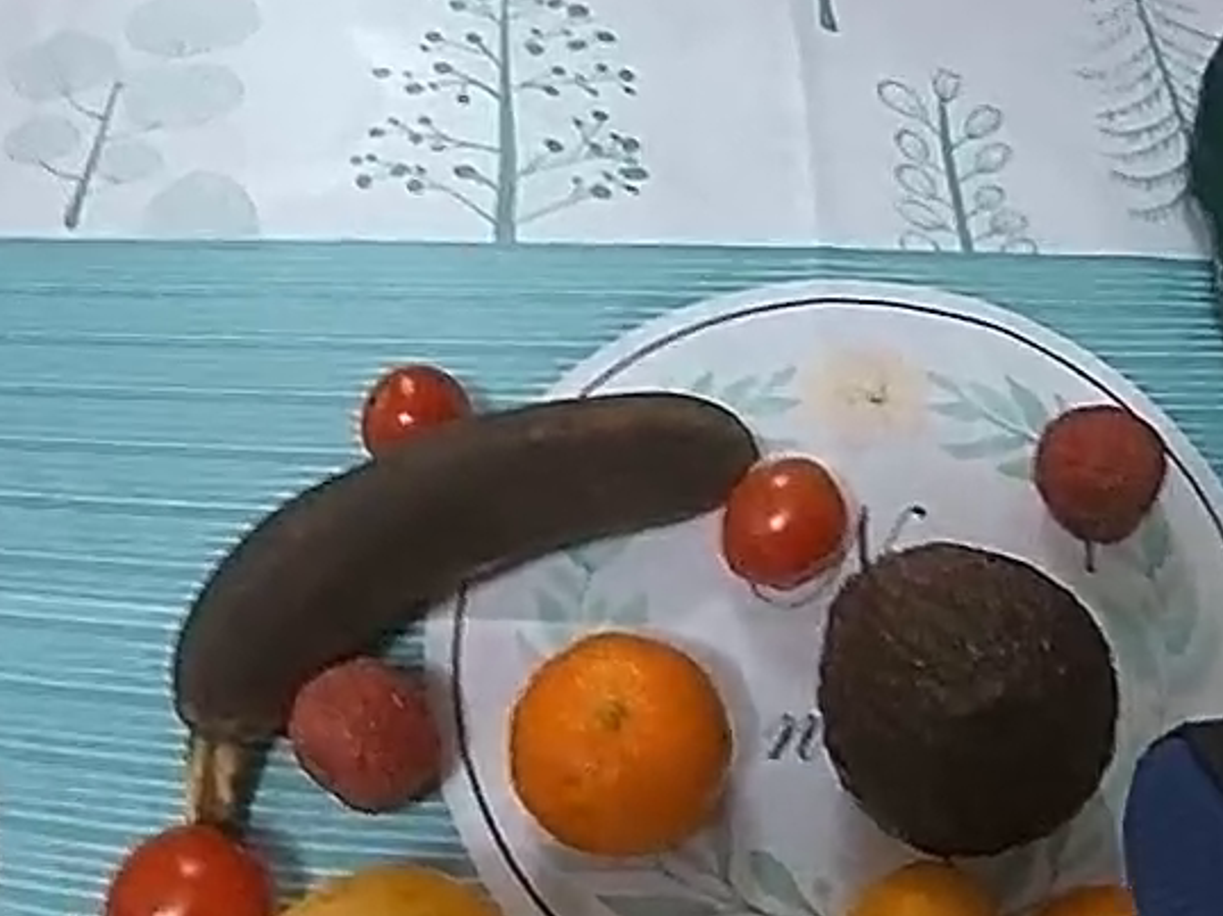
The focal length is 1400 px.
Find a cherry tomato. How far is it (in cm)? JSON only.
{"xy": [785, 521], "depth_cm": 30.0}
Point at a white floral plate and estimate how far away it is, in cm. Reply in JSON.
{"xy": [1212, 623], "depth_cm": 30.2}
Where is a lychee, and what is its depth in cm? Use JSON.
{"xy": [1099, 464], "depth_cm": 30.1}
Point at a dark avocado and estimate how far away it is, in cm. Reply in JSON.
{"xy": [967, 703], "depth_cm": 24.3}
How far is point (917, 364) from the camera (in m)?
0.35
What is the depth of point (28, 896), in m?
0.28
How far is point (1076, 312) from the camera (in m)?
0.36
